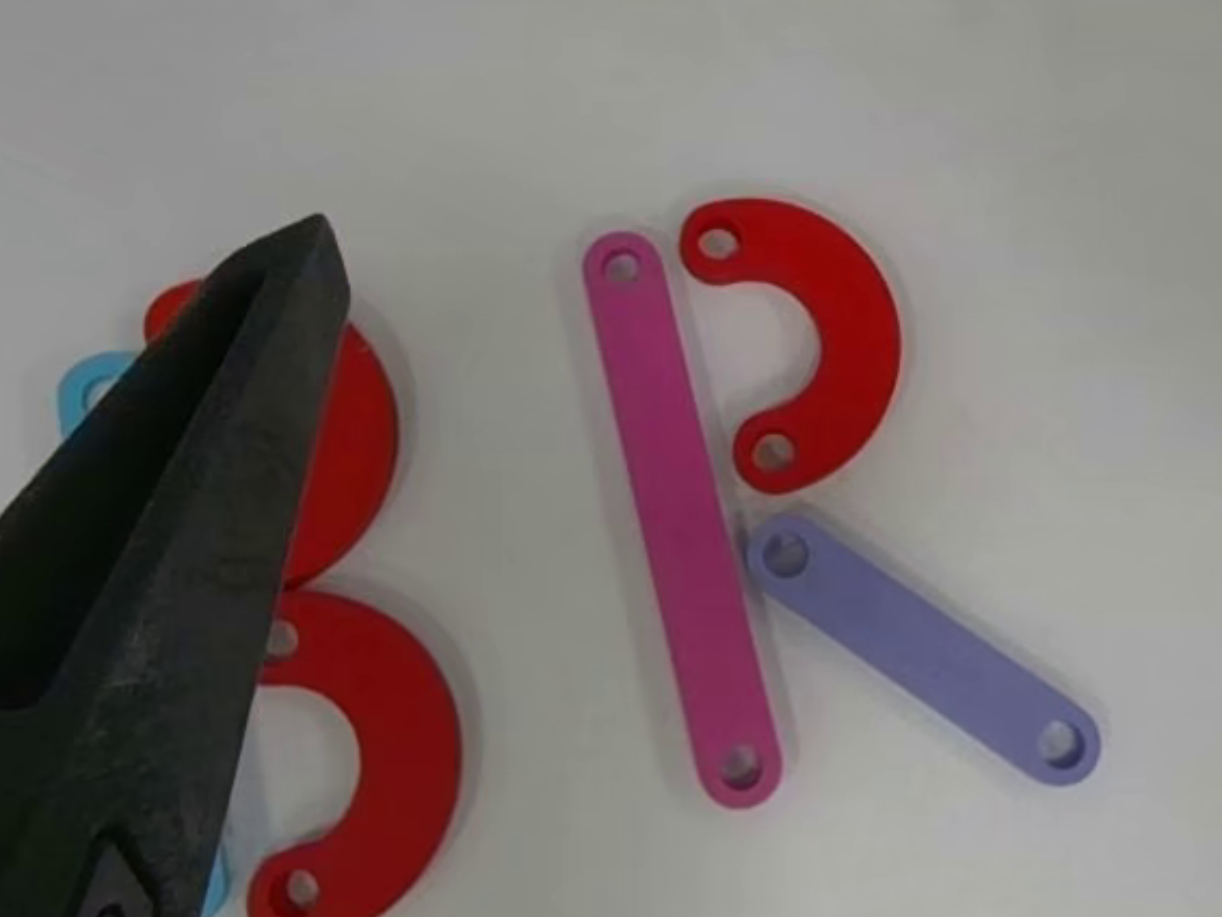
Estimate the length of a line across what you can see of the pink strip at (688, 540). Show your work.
Actual size ~ 13.0 cm
Edge pixels: (616, 234), (751, 804)
Apparent size = sqrt((751 - 616)**2 + (804 - 234)**2) = 586 px
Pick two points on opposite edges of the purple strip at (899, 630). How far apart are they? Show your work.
Actual size ~ 8.9 cm
Edge pixels: (752, 527), (1092, 764)
Apparent size = sqrt((1092 - 752)**2 + (764 - 527)**2) = 414 px
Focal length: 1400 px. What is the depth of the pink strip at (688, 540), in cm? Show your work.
Distance from the camera = focal length * actual size / apparent size = 1400 * 13.0 / 586 = 31.1 cm
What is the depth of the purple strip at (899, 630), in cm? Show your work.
Distance from the camera = focal length * actual size / apparent size = 1400 * 8.9 / 414 = 30.1 cm
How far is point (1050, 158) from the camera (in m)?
0.340
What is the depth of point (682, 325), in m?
0.325
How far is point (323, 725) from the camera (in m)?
0.296
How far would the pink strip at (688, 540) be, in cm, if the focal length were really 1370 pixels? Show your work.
Distance from the camera = focal length * actual size / apparent size = 1370 * 13.0 / 586 = 30.4 cm
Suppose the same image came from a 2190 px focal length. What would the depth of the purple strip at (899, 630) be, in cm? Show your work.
Distance from the camera = focal length * actual size / apparent size = 2190 * 8.9 / 414 = 47.1 cm
